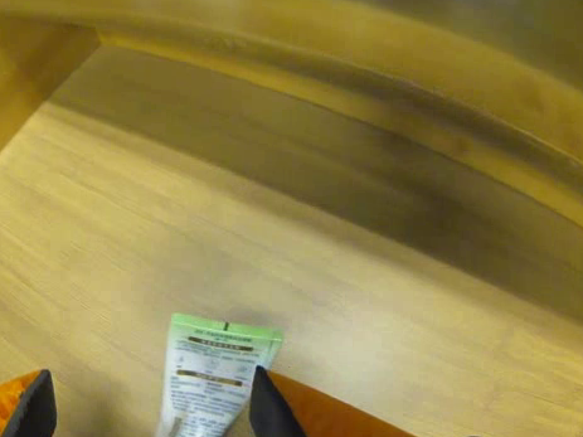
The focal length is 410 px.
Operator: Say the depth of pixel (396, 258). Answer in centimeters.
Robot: about 24.0 centimeters
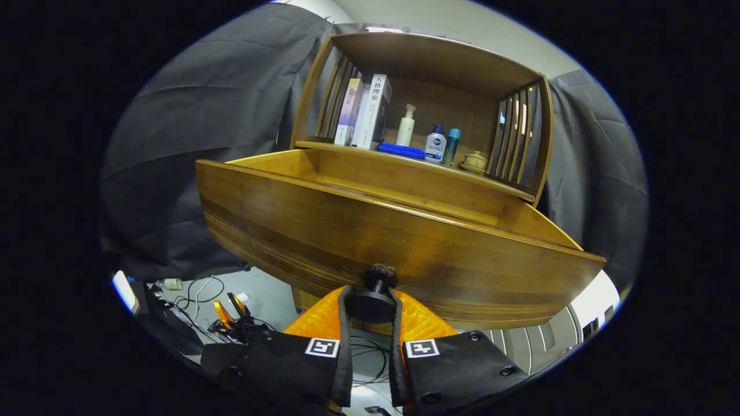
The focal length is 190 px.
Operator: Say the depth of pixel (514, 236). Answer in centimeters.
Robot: about 12.8 centimeters
